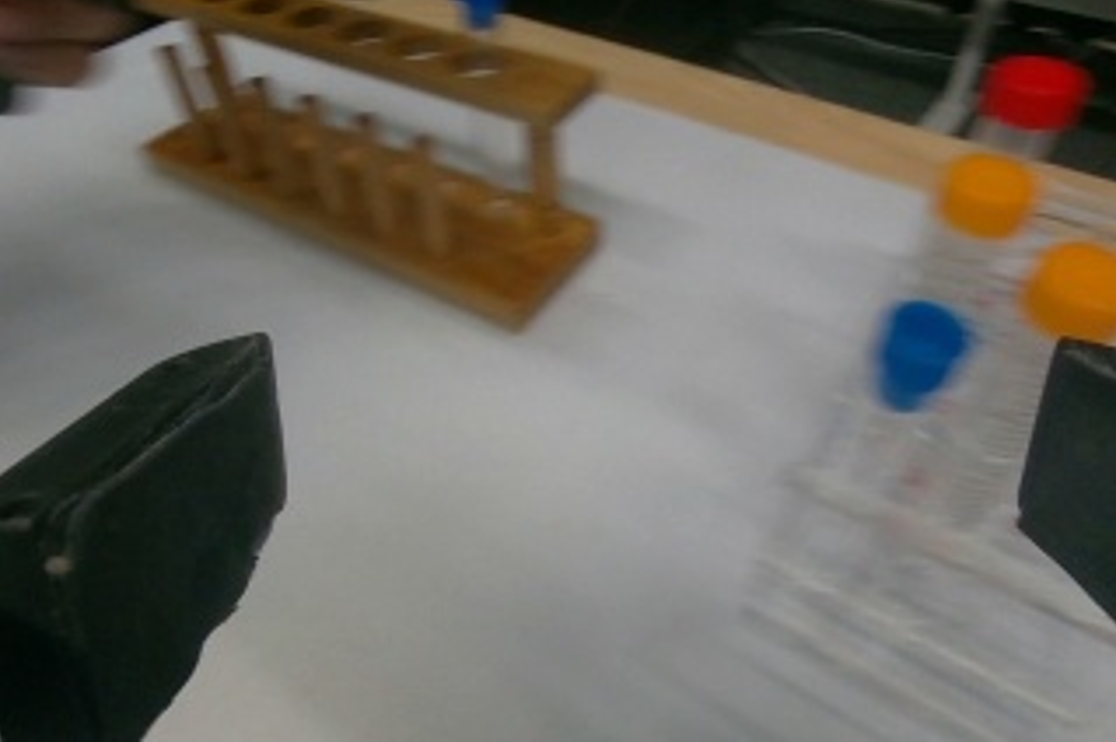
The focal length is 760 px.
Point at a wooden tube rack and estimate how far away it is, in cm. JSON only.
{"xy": [484, 243], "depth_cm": 32.8}
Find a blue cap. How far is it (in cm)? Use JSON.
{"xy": [925, 334], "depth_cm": 14.5}
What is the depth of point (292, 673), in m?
0.22
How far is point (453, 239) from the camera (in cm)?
32.7
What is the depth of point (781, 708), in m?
0.21
